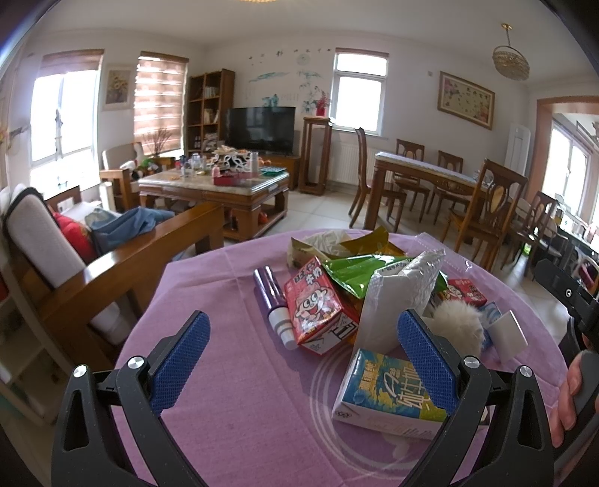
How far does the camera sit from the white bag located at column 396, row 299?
Approx. 0.5 feet
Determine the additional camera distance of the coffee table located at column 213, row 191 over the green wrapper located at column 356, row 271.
Approx. 4.8 feet
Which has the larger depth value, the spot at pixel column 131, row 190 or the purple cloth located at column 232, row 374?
The spot at pixel column 131, row 190
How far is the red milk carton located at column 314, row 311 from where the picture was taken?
Approx. 0.7 feet
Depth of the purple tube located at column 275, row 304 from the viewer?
Approx. 0.8 feet
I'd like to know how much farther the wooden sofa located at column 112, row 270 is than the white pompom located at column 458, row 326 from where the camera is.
Approx. 1.1 feet
